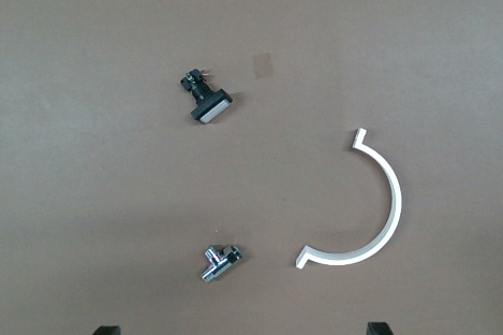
| the white curved strip located at 396,203 sideways distance from gripper | 164 mm to the right |
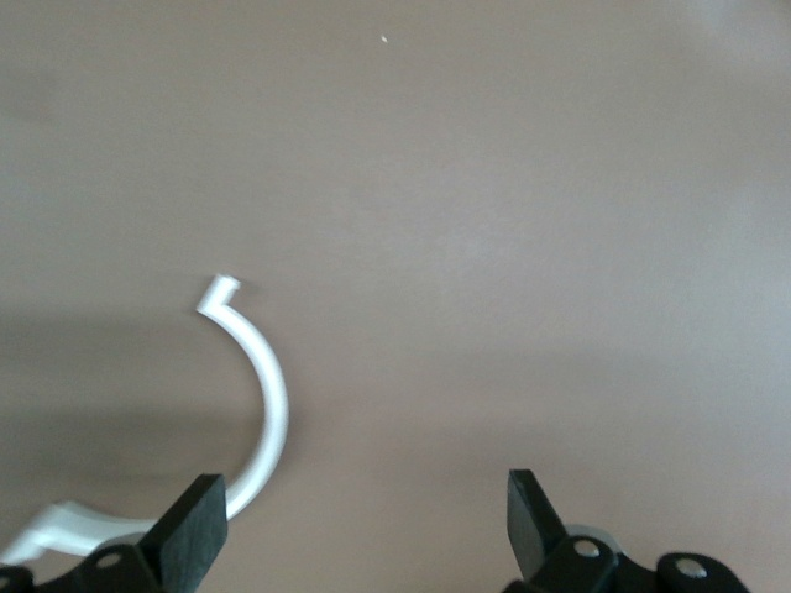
| the strip located at 271,408 sideways distance from gripper | 72 mm to the left |
